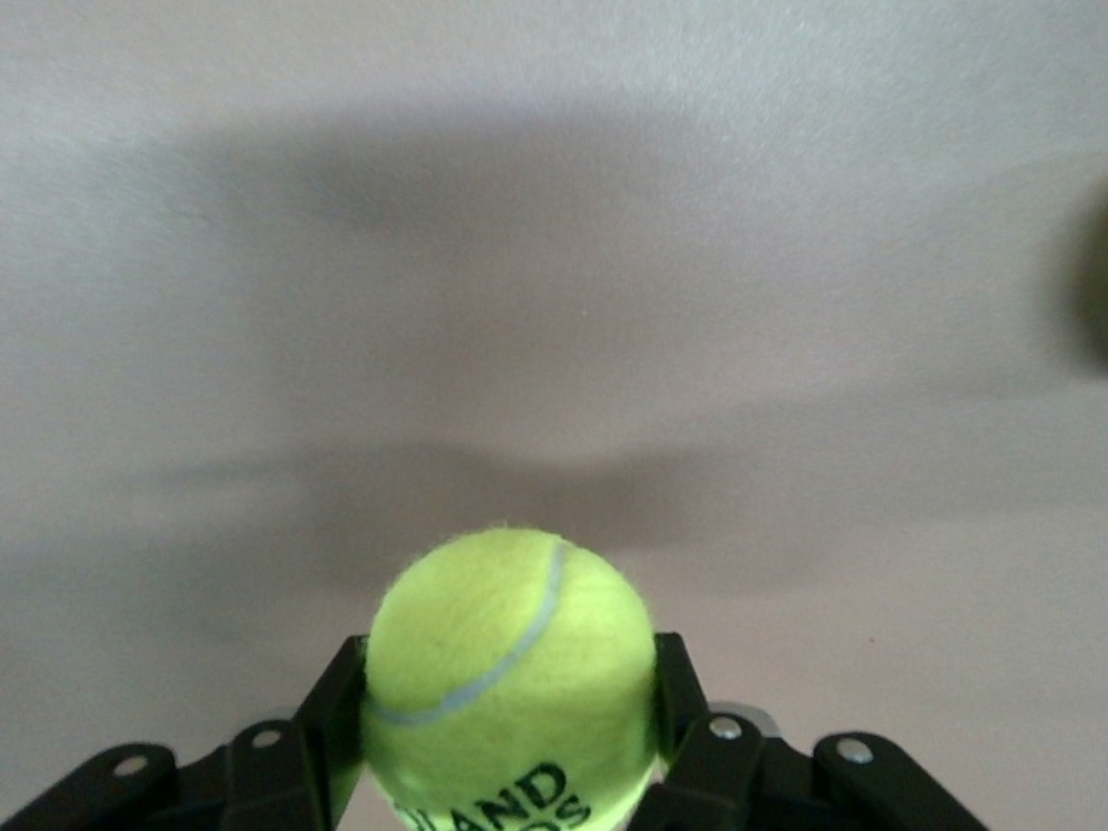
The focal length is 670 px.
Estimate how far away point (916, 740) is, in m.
0.256
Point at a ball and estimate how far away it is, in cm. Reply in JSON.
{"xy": [509, 705], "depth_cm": 11.8}
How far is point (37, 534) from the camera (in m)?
0.229
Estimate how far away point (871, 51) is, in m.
0.163
